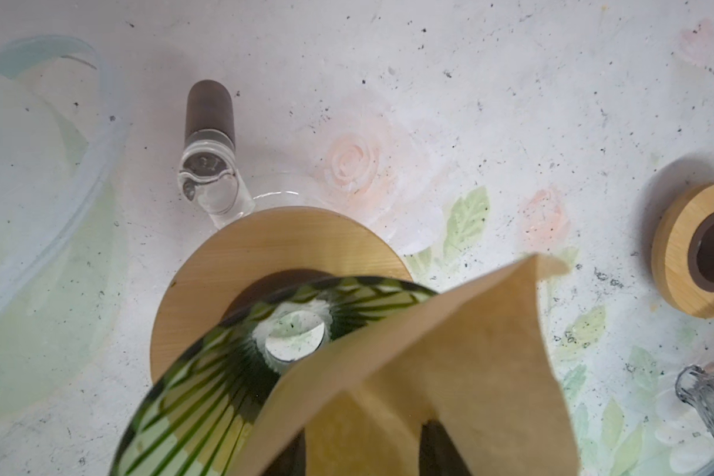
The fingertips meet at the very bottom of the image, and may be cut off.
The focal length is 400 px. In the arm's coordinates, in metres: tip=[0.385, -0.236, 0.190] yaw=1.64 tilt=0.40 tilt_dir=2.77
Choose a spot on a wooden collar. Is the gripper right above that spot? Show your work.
Wooden collar: pixel (266, 243)
Spot straight below the gripper: (313, 274)
Error right in the picture ≈ -0.023 m
Error up in the picture ≈ 0.040 m
Picture right, in the arm's axes = (cos(yaw), sin(yaw)) = (cos(1.64), sin(1.64)) = (-0.069, 0.998)
Picture up, in the arm's axes = (-sin(yaw), cos(yaw)) = (-0.998, -0.069)
Move = error right * picture right + error up * picture up = -0.023 * (-0.069, 0.998) + 0.040 * (-0.998, -0.069) = (-0.038, -0.026) m
Target = tip + move = (0.385, -0.236) + (-0.038, -0.026) = (0.347, -0.262) m
Length of the move = sqrt((-0.038)^2 + (-0.026)^2) = 0.046 m
Lined up (within 0.02 m)? 0.046 >= 0.02, so no
